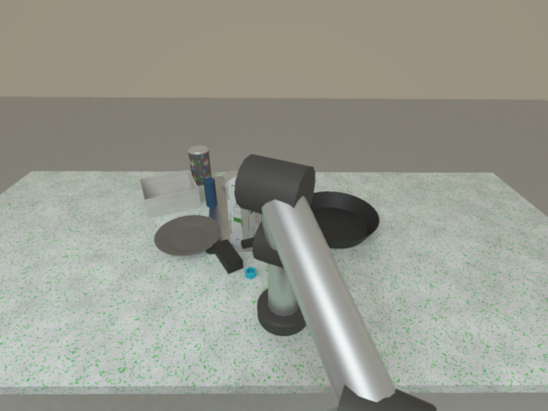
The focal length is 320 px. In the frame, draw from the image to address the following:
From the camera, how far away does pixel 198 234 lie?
2.860ft

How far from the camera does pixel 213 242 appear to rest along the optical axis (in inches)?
32.40

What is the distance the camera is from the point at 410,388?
0.552 meters

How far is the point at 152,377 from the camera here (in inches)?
21.73

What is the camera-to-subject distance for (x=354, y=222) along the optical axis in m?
0.921

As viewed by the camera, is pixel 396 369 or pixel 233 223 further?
pixel 233 223

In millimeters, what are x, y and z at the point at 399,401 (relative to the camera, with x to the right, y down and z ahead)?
(122, 192, 316)

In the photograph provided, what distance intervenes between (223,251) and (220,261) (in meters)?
0.027

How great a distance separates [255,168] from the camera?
0.428 m

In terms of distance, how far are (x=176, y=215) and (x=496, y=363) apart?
2.701 feet

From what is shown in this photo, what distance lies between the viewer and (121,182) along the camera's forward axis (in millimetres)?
1117

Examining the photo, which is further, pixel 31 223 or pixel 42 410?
pixel 42 410

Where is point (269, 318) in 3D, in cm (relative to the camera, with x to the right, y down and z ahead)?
(-0.8, 21.5, 61.2)

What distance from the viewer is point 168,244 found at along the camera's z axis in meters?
0.832

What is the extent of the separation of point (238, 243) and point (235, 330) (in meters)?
0.250

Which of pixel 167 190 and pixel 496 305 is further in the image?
pixel 167 190

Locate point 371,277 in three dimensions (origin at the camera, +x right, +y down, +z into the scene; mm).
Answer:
(227, 168, 751)

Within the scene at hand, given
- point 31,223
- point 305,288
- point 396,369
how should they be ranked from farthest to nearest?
point 31,223, point 396,369, point 305,288

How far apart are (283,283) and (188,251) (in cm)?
32.8

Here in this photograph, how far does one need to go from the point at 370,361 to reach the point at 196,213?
725 millimetres

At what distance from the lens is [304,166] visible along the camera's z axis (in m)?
0.422

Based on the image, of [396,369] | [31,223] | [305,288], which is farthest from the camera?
[31,223]

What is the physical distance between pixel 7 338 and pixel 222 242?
453 millimetres
